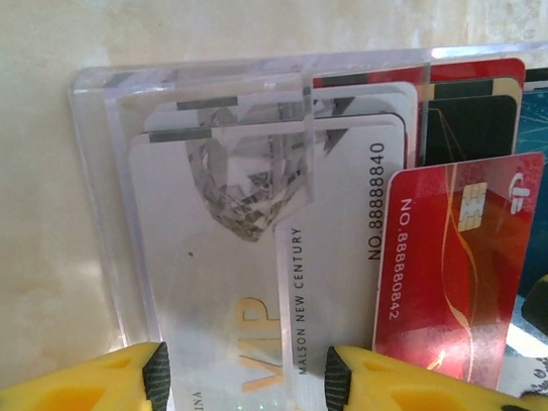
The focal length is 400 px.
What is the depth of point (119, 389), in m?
0.068
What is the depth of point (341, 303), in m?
0.089
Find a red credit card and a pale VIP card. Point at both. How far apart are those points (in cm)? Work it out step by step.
Red credit card: at (458, 217), depth ≈ 8.8 cm
Pale VIP card: at (328, 242), depth ≈ 8.4 cm
Difference across the image ≈ 3.0 cm
Depth difference = 8.8 − 8.4 = 0.4 cm
Distance = √(difference across the image² + depth difference²) = √(3.0² + 0.4²) = 3.0 cm
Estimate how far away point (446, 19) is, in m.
0.214
